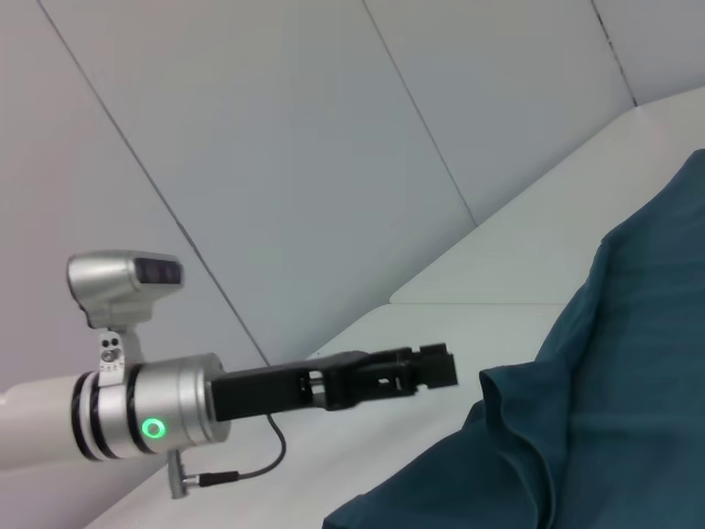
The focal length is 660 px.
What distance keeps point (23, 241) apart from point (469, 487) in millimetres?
588

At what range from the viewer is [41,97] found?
76.7 centimetres

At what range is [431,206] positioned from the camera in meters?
1.005

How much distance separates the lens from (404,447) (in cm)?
53.2

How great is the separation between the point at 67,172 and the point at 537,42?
73.1 cm

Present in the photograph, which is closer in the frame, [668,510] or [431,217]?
[668,510]

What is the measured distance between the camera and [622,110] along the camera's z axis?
1.151 metres

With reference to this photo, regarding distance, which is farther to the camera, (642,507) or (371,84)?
(371,84)

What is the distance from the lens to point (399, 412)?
1.943ft

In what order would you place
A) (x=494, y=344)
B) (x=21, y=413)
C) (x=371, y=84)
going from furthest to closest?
(x=371, y=84) → (x=494, y=344) → (x=21, y=413)

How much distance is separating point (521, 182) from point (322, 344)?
422 millimetres

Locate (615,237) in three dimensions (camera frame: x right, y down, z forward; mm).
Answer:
(256, -30, 671)

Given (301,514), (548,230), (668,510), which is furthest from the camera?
(548,230)

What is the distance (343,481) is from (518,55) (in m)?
0.774

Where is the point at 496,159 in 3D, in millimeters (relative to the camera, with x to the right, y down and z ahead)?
(216, -170, 1053)

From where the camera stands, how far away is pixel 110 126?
0.802 meters

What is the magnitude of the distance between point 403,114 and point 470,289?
327 mm

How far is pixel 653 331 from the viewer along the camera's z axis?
490mm

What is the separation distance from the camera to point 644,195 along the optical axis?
756 millimetres

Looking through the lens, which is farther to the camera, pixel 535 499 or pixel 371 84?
pixel 371 84

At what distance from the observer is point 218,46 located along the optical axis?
2.809 feet

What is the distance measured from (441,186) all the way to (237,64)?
1.133ft

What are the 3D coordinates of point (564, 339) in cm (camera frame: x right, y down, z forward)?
(15.9, 5.6, 51.9)
